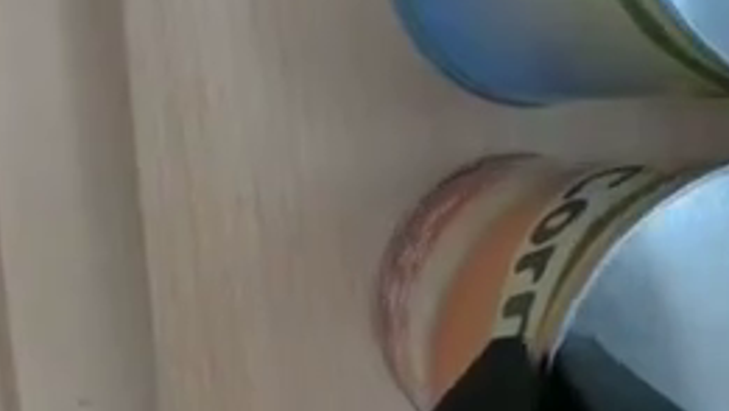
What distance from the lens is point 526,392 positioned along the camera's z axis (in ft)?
0.282

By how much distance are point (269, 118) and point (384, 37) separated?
1.19 inches

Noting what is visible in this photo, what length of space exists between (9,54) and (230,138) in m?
0.065

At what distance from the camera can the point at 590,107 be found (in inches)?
8.15

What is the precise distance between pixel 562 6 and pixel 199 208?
0.090m

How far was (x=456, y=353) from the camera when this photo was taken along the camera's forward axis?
5.77 inches

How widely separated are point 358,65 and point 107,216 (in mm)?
75

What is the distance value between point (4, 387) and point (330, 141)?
3.96 inches

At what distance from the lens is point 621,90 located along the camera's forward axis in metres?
0.139

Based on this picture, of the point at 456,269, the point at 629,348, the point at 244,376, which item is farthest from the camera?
the point at 244,376

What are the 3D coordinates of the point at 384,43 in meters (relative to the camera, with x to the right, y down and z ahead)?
(0.005, -0.035, 0.196)

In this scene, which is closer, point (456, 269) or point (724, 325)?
point (724, 325)

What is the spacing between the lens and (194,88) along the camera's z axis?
0.187m

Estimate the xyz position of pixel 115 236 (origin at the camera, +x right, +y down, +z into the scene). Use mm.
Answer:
(-59, 8, 226)

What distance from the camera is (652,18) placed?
4.37 inches

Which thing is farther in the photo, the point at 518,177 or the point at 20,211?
the point at 20,211

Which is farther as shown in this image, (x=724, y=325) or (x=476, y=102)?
(x=476, y=102)

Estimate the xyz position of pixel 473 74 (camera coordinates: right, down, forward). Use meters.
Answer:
(0.023, -0.027, 0.185)

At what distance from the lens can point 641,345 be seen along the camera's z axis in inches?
4.33

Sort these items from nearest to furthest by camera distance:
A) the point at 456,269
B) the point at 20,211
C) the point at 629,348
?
the point at 629,348 < the point at 456,269 < the point at 20,211

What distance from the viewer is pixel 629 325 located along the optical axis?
0.110 metres

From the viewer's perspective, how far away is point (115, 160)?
225 millimetres
